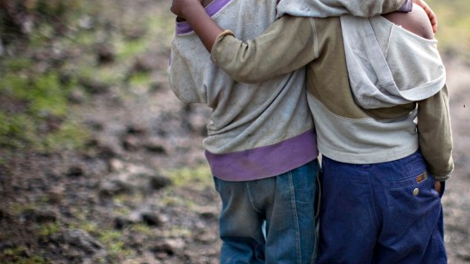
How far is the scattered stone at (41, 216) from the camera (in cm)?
311.1
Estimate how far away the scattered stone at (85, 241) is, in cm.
296.1
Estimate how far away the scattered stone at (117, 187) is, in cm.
349.0
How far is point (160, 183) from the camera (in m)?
3.590
